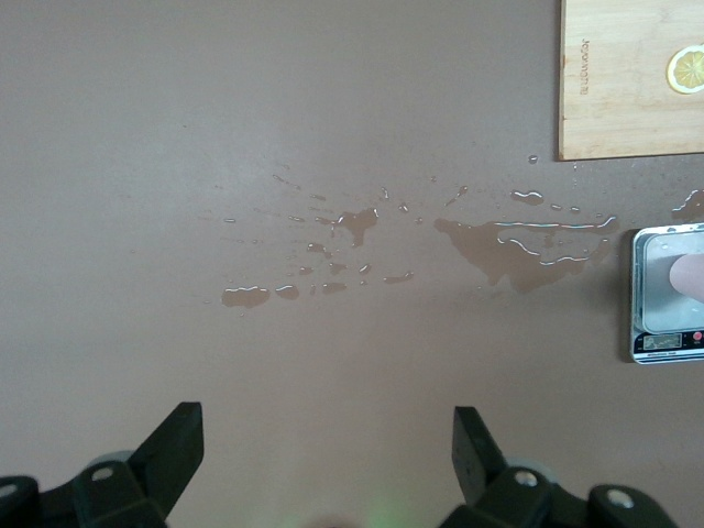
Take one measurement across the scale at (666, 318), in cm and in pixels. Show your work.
Physical size ≈ 20.1 cm
Edge pixels: (667, 227), (667, 361)
Apparent size = 361 - 227 = 134 px
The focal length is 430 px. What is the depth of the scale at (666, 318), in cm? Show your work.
Distance = focal length × physical size / apparent size = 430 × 20.1 / 134 = 64.5 cm
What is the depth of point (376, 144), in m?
0.599
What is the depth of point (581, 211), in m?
0.612
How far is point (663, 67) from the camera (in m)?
0.567
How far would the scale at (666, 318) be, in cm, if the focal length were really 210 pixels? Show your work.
Distance = focal length × physical size / apparent size = 210 × 20.1 / 134 = 31.5 cm
